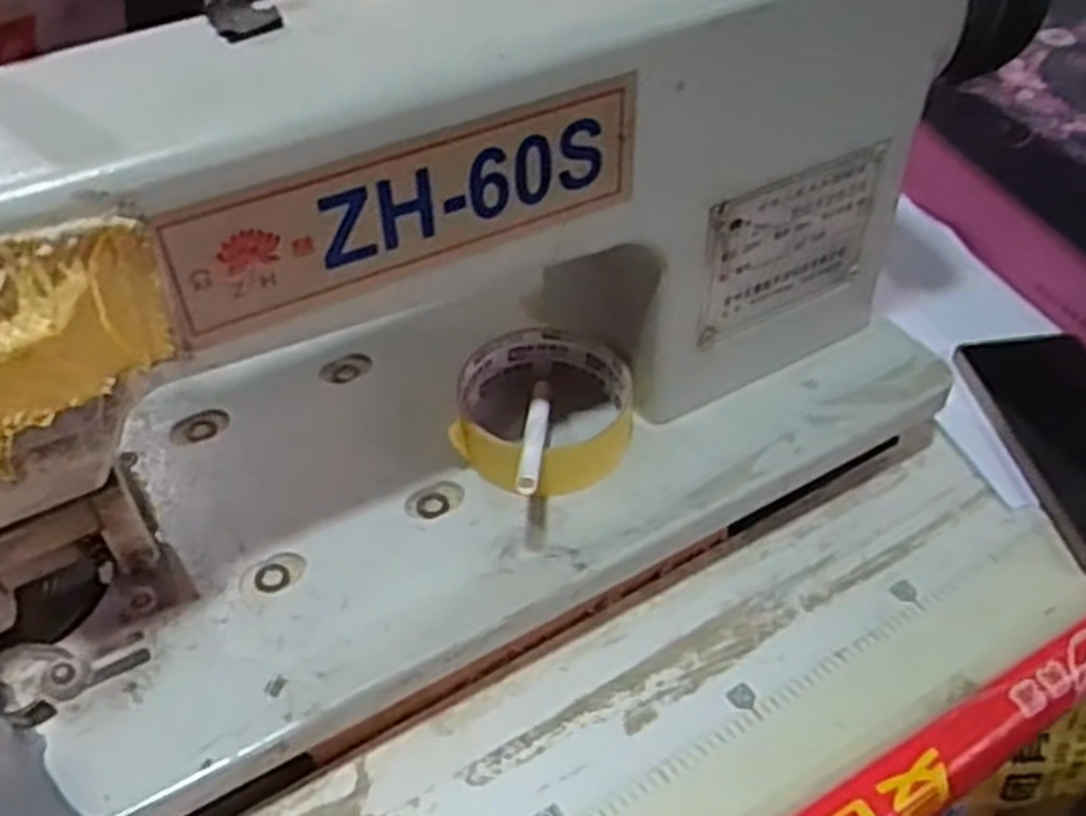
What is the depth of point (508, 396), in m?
0.440
